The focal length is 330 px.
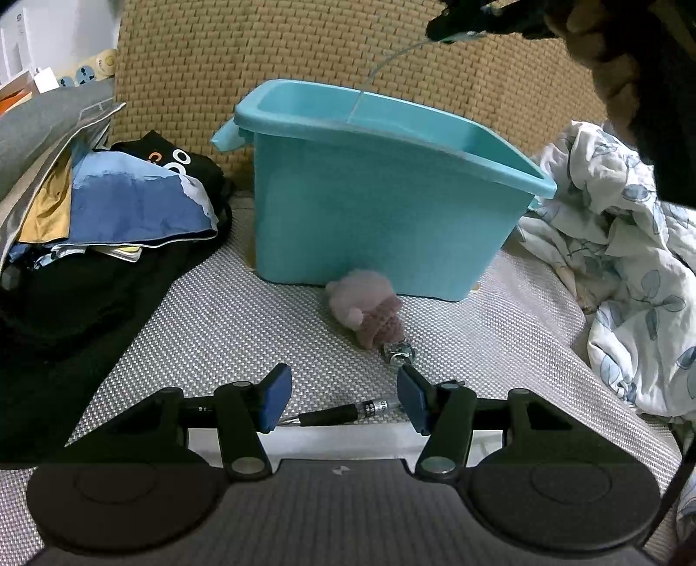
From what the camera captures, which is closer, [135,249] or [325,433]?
[325,433]

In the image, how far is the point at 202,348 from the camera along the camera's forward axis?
0.726 feet

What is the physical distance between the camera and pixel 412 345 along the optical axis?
265 mm

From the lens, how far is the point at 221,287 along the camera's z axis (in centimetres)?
27.4

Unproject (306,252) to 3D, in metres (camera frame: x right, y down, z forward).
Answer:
(-0.031, -0.032, 0.264)

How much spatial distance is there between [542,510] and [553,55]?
0.623 metres

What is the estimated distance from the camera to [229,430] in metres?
0.073

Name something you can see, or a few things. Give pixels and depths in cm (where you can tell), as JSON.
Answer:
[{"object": "teal bin", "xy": [383, 196], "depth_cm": 22.5}, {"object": "cable", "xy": [370, 76]}, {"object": "pen", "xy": [339, 412], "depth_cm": 19.5}]

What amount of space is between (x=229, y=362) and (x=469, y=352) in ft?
0.653

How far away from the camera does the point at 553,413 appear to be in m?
0.073

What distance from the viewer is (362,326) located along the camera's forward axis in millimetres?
235

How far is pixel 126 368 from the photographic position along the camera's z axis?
191 mm

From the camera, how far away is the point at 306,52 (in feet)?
1.122

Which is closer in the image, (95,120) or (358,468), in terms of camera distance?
(358,468)

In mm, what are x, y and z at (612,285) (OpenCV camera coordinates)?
(347, -8, 315)

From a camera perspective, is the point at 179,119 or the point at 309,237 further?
the point at 179,119

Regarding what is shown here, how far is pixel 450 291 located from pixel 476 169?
139 mm

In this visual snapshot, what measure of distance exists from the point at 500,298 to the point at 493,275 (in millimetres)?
47
